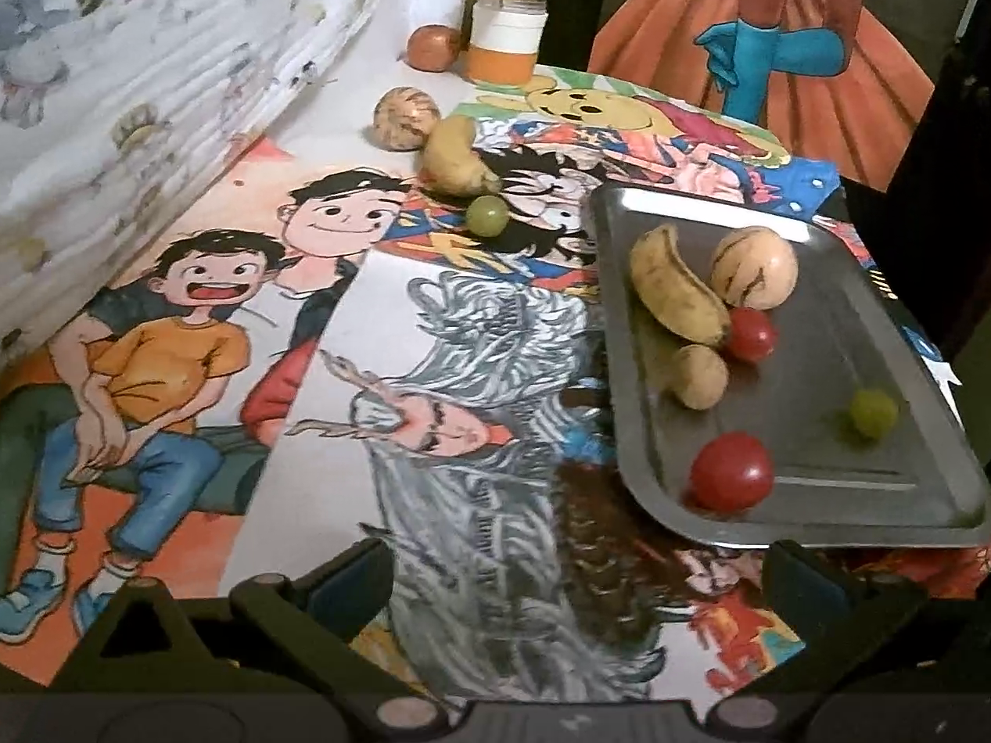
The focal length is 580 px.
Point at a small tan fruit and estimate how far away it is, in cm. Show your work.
Position in the image: (698, 377)
Opposite edges: (694, 409), (704, 345)
Apparent span = √((704 − 694)² + (409 − 345)²) = 65 px
Real span ≈ 2.9 cm
Distance from the camera = focal length × real span ÷ apparent span = 580 × 2.9 ÷ 65 = 25.9 cm
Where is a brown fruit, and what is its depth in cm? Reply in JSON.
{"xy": [432, 48], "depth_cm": 57.1}
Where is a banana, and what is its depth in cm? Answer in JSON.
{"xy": [673, 284], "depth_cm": 29.3}
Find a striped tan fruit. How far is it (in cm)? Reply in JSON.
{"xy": [404, 119], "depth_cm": 38.8}
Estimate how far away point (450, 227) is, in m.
0.339
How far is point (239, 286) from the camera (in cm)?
26.1
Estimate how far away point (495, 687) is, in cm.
14.8
